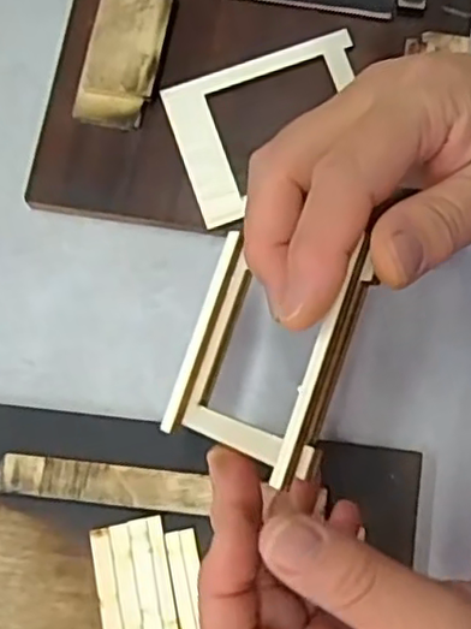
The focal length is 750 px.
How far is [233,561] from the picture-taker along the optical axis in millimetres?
225

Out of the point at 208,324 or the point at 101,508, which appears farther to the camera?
the point at 101,508

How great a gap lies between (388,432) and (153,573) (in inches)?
4.53

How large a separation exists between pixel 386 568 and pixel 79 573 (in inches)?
6.41

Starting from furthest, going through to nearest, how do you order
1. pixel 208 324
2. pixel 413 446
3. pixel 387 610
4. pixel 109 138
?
1. pixel 109 138
2. pixel 413 446
3. pixel 208 324
4. pixel 387 610

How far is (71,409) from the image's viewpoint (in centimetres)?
34.3

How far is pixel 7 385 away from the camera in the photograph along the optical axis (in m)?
0.348

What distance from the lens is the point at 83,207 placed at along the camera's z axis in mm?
356

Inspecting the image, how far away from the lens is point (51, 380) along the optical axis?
347 mm

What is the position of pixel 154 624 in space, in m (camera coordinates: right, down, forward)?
(-0.032, 0.127, 0.310)

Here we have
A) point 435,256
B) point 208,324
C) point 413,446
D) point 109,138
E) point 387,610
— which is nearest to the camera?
point 387,610

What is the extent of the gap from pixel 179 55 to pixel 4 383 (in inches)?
6.64

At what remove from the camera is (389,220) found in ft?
0.707

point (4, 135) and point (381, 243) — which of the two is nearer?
point (381, 243)

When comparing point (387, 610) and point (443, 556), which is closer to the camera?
point (387, 610)

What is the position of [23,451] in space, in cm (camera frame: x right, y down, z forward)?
(-8.9, 5.9, 33.5)

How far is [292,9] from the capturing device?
35.9cm

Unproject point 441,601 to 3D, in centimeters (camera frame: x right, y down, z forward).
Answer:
(5.7, 7.9, 19.9)

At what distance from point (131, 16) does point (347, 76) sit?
103mm

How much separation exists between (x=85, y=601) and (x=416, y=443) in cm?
15.4

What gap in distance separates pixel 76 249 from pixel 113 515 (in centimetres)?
12.1

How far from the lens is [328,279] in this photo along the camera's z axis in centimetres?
22.0

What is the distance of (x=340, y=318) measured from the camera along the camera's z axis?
0.223 meters
